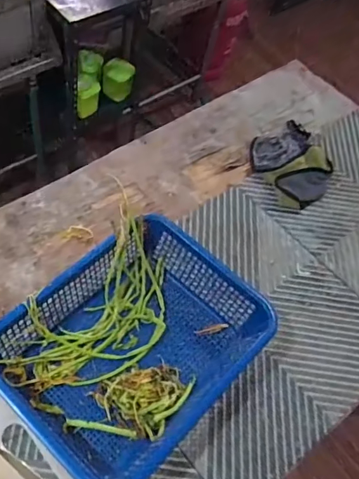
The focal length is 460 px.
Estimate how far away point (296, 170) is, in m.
0.808
